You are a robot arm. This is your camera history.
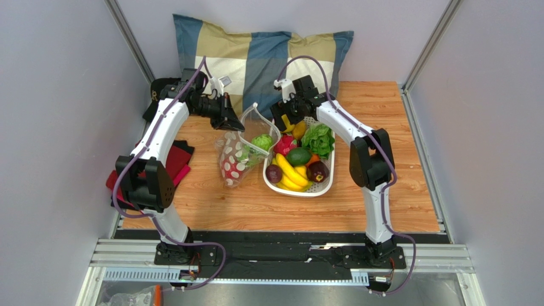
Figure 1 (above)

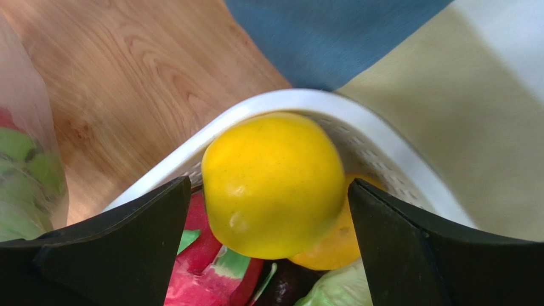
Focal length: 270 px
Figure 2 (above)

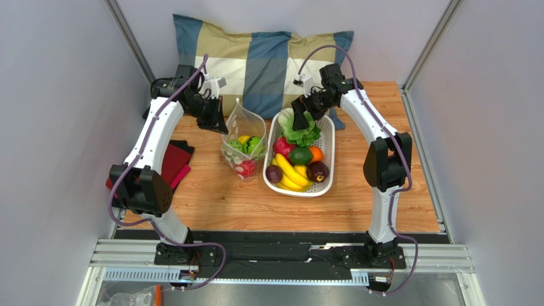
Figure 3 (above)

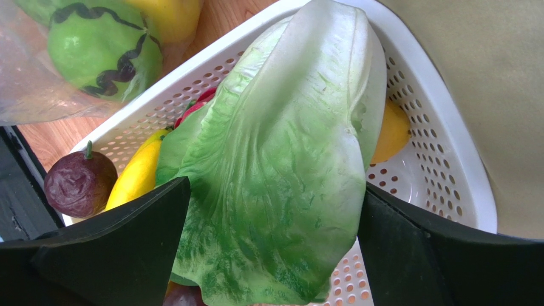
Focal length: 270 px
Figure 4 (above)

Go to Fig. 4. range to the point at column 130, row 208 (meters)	0.10
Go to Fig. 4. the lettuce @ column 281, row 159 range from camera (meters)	0.12
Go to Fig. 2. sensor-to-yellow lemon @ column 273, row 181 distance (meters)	0.11
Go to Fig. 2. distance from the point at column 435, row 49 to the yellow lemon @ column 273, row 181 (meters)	0.07
